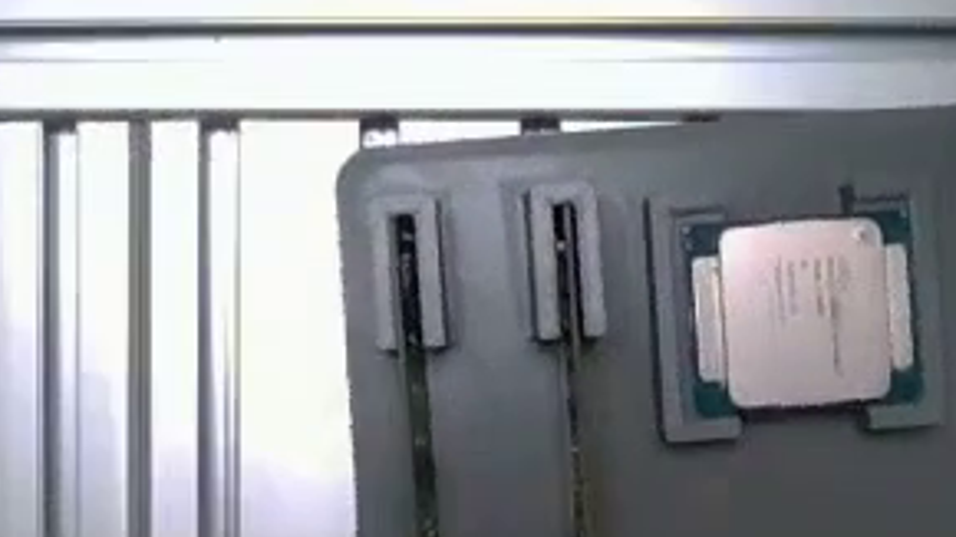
Input: Let's figure out how wide the square silver processor seen at (789, 304) is.
Output: 4.3 centimetres
Input: Tell me how far into the scene the square silver processor seen at (789, 304) sits, measured from the camera.
Output: 29.4 centimetres
